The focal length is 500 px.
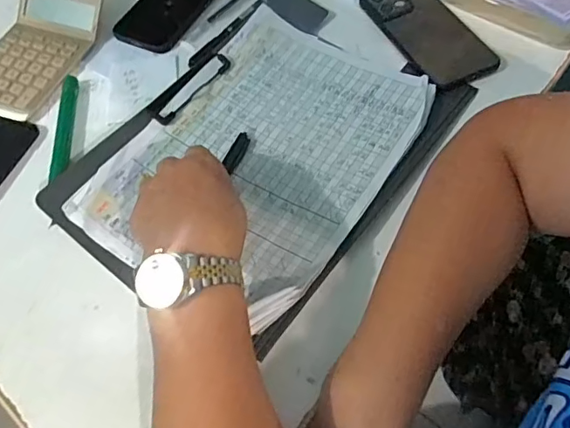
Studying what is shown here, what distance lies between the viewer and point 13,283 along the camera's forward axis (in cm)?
41.8

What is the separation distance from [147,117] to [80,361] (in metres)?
0.218

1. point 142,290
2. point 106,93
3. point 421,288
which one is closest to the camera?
point 142,290

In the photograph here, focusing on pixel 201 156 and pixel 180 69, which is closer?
pixel 201 156

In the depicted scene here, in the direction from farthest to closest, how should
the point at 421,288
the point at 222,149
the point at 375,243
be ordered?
the point at 222,149 > the point at 375,243 > the point at 421,288

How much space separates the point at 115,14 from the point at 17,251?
292mm

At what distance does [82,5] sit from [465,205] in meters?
0.458

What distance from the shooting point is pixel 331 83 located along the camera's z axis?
0.483 metres

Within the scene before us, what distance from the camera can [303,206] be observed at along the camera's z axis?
0.416 metres

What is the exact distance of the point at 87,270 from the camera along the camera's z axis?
414mm

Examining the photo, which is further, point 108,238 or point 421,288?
point 108,238

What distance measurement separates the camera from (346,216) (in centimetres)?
40.2

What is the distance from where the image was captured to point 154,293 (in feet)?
0.929

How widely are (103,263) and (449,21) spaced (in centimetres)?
41.1

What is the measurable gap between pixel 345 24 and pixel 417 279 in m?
0.310

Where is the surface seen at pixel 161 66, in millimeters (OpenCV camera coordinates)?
(-131, -158, 524)

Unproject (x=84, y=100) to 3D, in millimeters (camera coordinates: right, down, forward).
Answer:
(-206, -118, 507)

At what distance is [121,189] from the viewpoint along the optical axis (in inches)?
17.07

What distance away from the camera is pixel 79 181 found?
0.438m

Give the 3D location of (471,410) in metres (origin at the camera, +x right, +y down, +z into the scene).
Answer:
(0.223, 0.232, 0.617)

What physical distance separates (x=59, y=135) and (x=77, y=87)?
0.062 meters

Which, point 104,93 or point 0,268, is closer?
point 0,268

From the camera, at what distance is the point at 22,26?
55.4 centimetres
